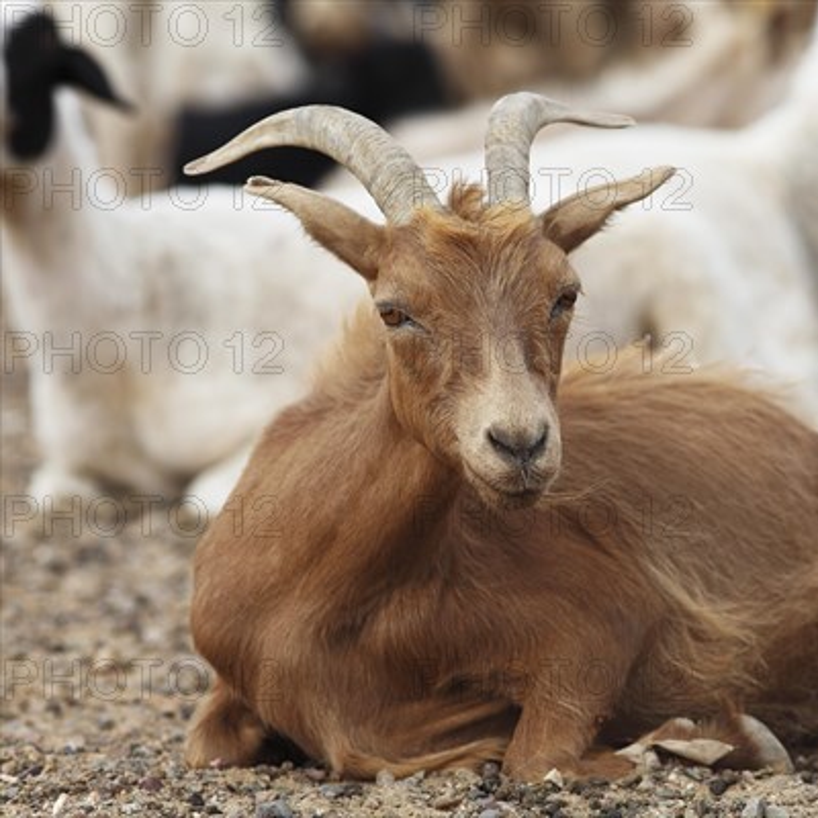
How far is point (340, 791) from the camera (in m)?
9.883
